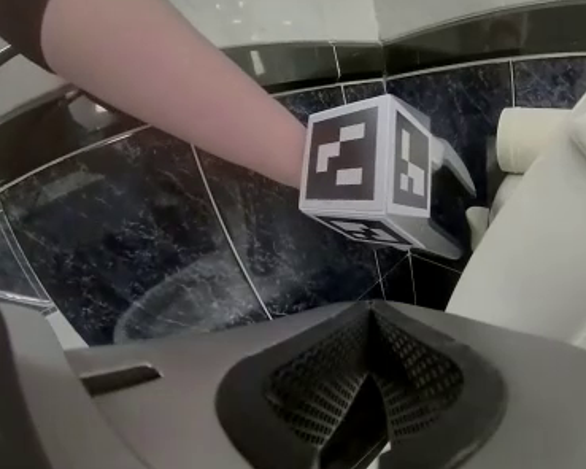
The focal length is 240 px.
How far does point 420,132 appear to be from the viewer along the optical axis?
0.126 metres

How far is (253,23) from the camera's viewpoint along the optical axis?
237 millimetres

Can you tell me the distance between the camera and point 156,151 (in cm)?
25.4

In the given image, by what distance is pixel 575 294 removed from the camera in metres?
0.063

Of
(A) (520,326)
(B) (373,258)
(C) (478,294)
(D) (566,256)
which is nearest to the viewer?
(D) (566,256)

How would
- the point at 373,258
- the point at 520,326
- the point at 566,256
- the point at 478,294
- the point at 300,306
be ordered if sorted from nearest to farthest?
the point at 566,256 < the point at 520,326 < the point at 478,294 < the point at 300,306 < the point at 373,258

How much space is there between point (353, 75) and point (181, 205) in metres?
0.312

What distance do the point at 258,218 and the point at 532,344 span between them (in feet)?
1.031

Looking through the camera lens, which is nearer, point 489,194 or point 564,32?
point 564,32

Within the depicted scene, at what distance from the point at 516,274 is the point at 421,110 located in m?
0.334

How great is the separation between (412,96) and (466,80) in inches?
4.08

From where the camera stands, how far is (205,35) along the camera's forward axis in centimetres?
22.5

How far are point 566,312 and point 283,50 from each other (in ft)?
1.246

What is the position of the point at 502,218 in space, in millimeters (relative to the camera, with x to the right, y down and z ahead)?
(115, -3, 101)

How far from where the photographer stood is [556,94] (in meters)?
0.133

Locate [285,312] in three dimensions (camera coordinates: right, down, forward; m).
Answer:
(-0.016, 0.126, 0.404)

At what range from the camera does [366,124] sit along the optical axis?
4.64 inches

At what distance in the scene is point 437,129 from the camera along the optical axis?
31.2 cm

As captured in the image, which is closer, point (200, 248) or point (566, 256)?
point (566, 256)

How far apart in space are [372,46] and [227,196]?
33.3cm

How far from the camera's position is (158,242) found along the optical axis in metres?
0.287

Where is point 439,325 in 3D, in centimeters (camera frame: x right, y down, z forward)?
(5.4, 3.8, 8.2)
